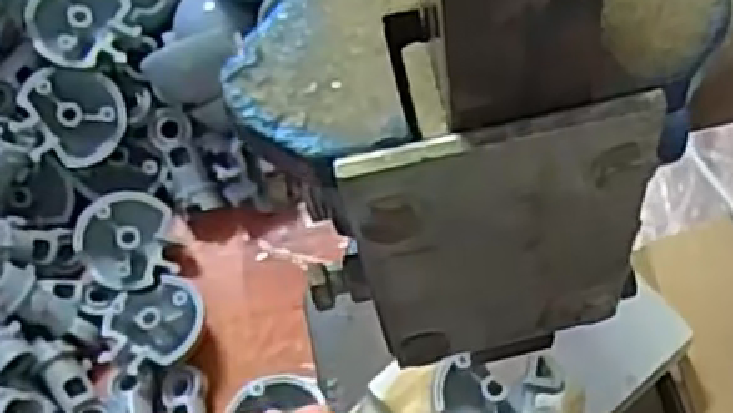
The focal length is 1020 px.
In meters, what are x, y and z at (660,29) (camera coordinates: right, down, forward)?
(0.046, -0.028, 0.157)

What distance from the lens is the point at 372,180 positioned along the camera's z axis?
0.16 m

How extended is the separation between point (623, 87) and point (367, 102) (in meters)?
0.04

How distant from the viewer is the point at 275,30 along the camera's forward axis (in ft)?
0.55

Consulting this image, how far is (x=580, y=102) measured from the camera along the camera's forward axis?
0.15m

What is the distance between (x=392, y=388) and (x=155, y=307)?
10.9 cm

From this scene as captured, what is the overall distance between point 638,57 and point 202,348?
0.28 metres

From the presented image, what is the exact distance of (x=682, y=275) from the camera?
1.147 feet

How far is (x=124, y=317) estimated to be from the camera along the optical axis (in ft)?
1.29

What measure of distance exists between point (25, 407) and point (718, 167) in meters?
0.28

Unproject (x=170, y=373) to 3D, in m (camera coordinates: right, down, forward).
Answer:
(-0.071, 0.062, 0.386)

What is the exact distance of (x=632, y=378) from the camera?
31.3cm

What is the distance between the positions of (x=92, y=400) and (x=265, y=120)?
256mm

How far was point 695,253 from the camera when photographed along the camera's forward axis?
1.145 ft

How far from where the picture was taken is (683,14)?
0.16 meters

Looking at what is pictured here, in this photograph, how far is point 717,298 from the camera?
342mm

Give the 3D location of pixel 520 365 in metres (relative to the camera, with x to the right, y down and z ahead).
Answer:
(0.049, 0.050, 0.318)

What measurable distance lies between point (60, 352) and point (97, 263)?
0.04 meters
